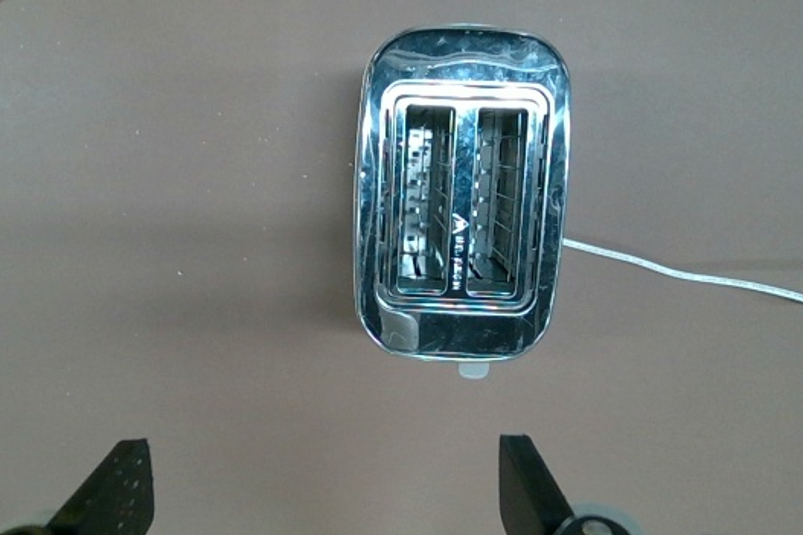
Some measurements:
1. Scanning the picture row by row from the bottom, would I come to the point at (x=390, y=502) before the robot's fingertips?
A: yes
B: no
A
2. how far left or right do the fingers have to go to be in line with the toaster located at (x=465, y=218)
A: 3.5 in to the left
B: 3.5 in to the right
B
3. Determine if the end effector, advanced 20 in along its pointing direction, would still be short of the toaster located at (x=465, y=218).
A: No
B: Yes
A
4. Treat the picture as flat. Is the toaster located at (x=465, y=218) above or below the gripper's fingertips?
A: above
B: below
A
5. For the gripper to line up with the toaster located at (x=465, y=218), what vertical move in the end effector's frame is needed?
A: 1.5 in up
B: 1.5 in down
A
